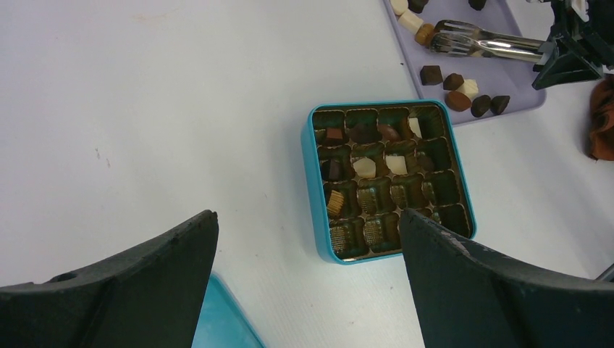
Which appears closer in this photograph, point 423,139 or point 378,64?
point 423,139

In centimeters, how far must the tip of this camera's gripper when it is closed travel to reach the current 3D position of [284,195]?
24.1

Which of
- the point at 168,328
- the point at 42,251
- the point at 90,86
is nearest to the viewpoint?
the point at 168,328

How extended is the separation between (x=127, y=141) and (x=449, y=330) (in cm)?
38.6

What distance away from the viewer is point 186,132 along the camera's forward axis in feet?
1.254

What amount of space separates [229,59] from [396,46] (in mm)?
249

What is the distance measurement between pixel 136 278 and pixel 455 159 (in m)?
0.383

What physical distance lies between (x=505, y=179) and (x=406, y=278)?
0.217 meters

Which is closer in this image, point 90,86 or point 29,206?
point 29,206

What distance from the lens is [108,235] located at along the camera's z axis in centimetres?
34.0

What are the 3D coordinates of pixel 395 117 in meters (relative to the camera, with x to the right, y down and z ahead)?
(0.109, -0.075, 0.409)

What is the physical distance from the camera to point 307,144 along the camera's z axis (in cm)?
37.5

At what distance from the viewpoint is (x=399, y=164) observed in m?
0.407

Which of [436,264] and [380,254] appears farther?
[380,254]

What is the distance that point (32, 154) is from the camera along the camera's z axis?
34.3cm

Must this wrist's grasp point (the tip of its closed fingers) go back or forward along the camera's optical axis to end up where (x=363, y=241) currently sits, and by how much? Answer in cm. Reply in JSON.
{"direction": "forward", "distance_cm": 21.2}

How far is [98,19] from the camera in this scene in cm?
39.3

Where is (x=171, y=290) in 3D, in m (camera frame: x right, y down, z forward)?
(-0.044, 0.036, 0.098)

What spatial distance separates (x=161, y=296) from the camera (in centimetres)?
9.2

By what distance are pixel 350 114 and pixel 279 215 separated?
15.0 centimetres

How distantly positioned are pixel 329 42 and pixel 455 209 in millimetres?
286

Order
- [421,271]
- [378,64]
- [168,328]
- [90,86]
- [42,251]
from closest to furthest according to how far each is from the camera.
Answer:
[168,328]
[421,271]
[42,251]
[90,86]
[378,64]

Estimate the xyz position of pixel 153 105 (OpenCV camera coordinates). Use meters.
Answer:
(-0.195, -0.085, 0.381)

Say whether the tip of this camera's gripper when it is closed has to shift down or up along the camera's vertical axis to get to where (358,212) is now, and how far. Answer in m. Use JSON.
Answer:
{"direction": "down", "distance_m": 0.025}

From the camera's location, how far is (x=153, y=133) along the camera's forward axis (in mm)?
374

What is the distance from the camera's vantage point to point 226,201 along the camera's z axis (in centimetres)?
37.3

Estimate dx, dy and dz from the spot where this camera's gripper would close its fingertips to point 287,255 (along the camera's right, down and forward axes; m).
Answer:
(-0.027, 0.077, 0.223)
